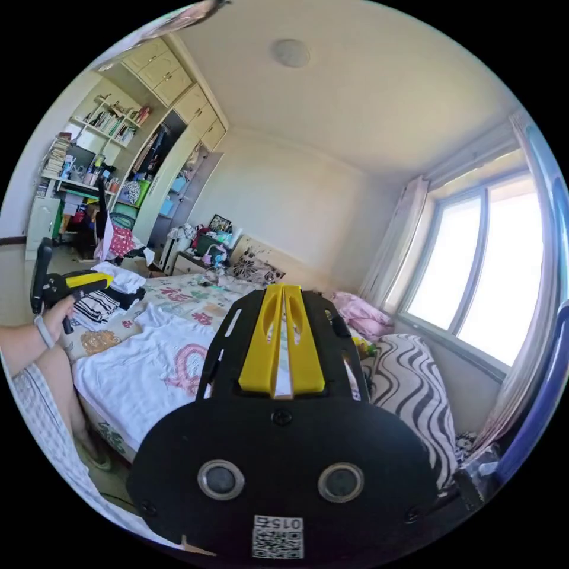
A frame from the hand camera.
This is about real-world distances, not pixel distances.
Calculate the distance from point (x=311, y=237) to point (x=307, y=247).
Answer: 15 centimetres
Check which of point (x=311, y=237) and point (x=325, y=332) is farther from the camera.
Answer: point (x=311, y=237)
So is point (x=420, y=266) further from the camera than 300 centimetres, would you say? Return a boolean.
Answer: false
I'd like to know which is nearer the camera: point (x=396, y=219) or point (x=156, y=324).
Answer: point (x=156, y=324)
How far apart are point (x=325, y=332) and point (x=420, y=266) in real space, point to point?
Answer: 217 centimetres
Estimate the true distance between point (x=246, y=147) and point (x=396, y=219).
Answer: 261 centimetres
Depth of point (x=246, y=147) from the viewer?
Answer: 212 centimetres
